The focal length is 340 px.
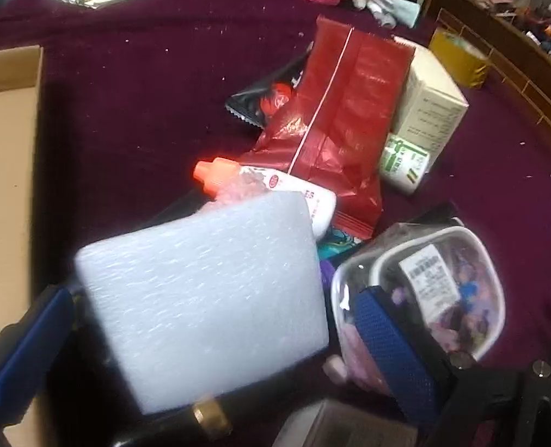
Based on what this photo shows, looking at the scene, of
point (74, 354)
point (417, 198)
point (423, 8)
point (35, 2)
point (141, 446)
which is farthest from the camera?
point (423, 8)

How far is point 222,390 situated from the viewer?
0.374ft

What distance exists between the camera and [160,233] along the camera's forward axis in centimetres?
10.2

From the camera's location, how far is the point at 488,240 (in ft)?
0.764

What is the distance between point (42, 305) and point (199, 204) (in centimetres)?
10.1

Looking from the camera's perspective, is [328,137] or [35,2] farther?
[35,2]

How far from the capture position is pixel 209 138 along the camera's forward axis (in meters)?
0.223

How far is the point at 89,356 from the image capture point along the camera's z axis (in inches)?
4.82

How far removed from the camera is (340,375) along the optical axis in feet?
0.462

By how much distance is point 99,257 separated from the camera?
9.5 cm

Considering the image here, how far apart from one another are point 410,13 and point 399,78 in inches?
17.79

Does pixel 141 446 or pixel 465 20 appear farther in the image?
pixel 465 20

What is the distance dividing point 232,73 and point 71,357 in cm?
26.2

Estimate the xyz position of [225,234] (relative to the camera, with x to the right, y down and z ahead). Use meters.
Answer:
(-0.017, 0.004, 0.111)

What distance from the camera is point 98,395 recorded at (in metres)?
0.115

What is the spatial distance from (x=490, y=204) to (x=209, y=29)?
1.154 feet

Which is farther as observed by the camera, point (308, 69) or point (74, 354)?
point (308, 69)

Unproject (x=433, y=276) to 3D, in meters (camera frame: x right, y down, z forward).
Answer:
(0.073, 0.025, 0.140)

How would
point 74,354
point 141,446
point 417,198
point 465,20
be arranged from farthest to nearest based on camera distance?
point 465,20, point 417,198, point 74,354, point 141,446

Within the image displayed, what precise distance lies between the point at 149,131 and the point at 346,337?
18.2 centimetres

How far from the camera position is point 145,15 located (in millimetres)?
335

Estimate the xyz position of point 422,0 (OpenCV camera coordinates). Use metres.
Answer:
(0.779, -1.033, 1.251)

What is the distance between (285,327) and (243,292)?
0.023 m
